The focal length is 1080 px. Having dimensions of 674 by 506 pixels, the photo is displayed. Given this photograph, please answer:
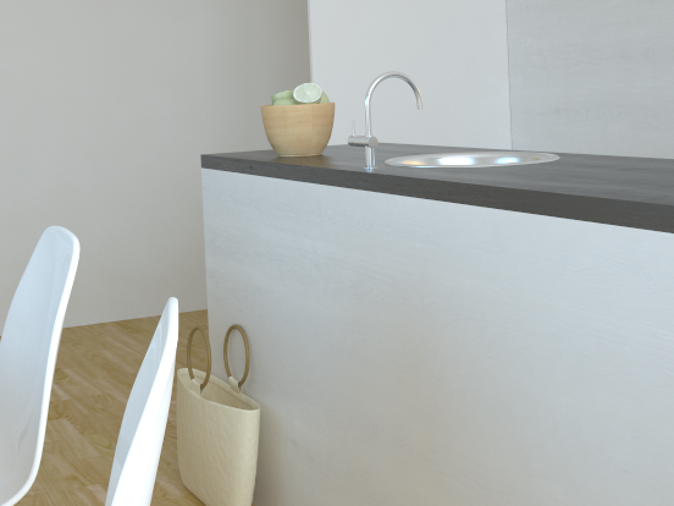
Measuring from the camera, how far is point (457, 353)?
6.94 feet

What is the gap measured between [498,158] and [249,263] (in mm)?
722

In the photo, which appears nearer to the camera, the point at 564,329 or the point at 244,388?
the point at 564,329

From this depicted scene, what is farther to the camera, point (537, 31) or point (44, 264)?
point (537, 31)

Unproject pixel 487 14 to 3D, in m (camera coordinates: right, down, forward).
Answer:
(0.66, -1.03, 4.67)

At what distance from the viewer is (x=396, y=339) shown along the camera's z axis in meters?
2.31

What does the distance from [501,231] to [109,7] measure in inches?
148

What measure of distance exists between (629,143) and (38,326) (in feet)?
9.14

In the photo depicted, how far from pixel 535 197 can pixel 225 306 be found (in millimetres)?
1458

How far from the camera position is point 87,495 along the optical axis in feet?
10.4

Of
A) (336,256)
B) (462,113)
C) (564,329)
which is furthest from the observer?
(462,113)

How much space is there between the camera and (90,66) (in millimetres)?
5220

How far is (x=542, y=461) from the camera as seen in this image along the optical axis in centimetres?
193

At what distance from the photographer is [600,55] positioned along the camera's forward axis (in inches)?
167

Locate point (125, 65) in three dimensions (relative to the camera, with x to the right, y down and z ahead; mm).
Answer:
(-1061, -934, 5303)

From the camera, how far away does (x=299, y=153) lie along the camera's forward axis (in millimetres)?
2916

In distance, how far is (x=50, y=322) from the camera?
6.42 feet

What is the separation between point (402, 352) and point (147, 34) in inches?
137

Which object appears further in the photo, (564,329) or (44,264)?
(44,264)

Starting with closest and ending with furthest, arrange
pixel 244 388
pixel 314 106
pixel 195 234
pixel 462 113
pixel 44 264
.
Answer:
pixel 44 264 → pixel 314 106 → pixel 244 388 → pixel 462 113 → pixel 195 234

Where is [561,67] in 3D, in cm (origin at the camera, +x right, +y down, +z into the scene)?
(91, -76, 446)

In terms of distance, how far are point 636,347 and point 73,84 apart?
4018mm

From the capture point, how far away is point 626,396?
1726 millimetres
